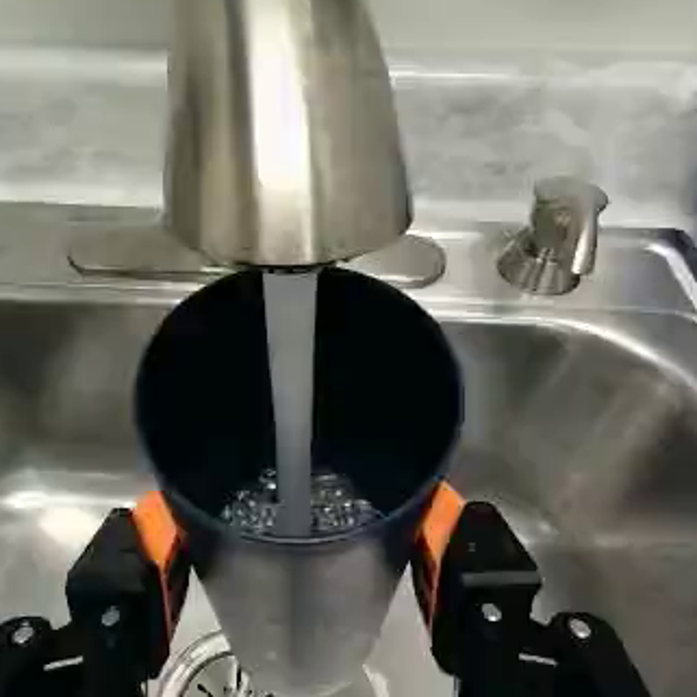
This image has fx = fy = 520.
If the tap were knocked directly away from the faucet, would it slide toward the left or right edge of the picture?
Right.

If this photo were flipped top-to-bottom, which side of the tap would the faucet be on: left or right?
Left.

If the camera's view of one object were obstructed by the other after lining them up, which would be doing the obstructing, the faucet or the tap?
The faucet.

